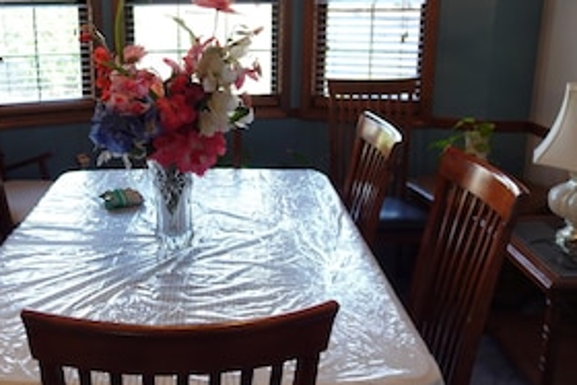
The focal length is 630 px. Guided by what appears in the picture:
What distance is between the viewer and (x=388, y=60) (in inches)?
142

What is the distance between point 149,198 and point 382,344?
1.09 meters

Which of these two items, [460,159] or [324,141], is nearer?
[460,159]

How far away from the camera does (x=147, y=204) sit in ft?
6.84

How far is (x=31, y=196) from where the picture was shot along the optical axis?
2972 mm

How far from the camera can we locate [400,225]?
3.07 metres

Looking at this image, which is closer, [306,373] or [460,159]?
[306,373]

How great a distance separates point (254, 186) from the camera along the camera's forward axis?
2.33m

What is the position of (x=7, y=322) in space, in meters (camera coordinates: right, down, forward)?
(-0.61, 0.28, 1.31)

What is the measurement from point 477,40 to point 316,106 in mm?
894

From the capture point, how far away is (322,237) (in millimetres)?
1882

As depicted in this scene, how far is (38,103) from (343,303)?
258cm

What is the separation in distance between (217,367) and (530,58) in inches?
119

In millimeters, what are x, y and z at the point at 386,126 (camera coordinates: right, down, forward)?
(318, -229, 2217)

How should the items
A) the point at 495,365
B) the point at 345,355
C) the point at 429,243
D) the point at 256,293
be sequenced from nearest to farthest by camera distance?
the point at 345,355, the point at 256,293, the point at 429,243, the point at 495,365

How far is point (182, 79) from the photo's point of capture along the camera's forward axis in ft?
4.99

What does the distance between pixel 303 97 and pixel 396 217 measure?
0.98 meters

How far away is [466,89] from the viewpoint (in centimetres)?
350

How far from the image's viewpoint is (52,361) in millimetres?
866

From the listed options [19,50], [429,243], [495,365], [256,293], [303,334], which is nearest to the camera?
[303,334]

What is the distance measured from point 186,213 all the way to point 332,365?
0.69 meters

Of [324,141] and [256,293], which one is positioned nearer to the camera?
[256,293]

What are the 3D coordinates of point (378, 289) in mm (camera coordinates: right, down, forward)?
(201, 226, 1575)
